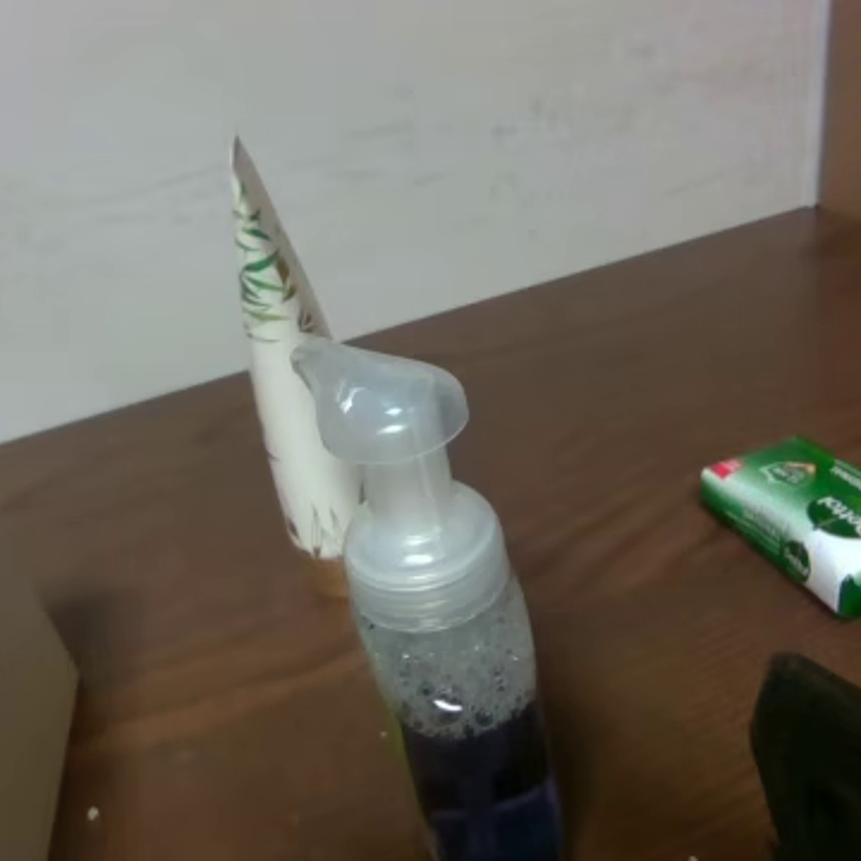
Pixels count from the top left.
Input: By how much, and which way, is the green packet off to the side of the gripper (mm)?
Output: Right 186 mm
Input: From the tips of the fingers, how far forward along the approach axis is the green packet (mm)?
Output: 184 mm
